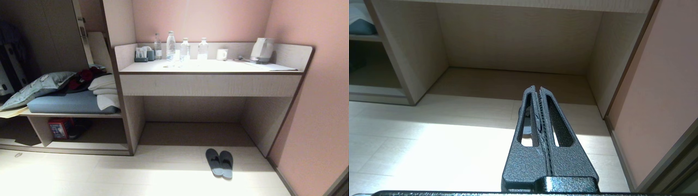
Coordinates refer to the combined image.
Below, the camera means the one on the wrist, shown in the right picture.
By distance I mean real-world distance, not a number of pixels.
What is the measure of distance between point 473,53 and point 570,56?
767 mm

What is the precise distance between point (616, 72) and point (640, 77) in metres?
0.199

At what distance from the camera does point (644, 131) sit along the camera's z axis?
68.3 centimetres

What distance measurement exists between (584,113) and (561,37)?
57.9 cm

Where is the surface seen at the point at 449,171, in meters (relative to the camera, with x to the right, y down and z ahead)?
(-0.329, 0.323, 0.771)

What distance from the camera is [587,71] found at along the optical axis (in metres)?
1.413

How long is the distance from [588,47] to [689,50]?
0.836 meters

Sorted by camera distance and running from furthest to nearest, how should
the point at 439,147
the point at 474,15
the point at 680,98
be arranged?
the point at 474,15
the point at 439,147
the point at 680,98

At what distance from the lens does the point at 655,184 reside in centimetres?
61.1

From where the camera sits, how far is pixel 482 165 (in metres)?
0.799

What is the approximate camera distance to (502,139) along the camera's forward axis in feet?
3.018

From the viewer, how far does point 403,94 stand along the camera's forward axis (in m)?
1.067

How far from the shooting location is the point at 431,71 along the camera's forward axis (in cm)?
123.2

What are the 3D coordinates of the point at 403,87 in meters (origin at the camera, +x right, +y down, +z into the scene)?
(-0.697, -0.060, 1.015)

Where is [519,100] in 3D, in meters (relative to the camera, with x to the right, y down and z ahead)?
(-0.029, 0.014, 1.158)

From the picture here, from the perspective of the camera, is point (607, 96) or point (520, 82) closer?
point (607, 96)

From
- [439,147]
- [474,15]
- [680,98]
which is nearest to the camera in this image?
[680,98]

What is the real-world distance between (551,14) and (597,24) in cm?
33.0

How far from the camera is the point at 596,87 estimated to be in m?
1.183

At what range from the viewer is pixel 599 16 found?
3.832 ft

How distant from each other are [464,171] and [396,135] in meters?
0.445

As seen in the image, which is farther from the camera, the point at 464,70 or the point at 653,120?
the point at 464,70
